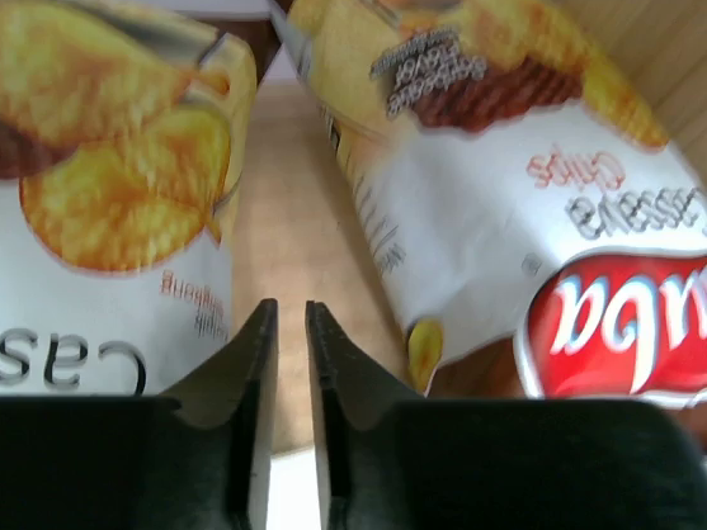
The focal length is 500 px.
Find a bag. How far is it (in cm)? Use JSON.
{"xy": [531, 208], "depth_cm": 15.4}
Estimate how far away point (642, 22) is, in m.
0.229
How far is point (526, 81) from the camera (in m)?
0.181
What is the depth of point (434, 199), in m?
0.175
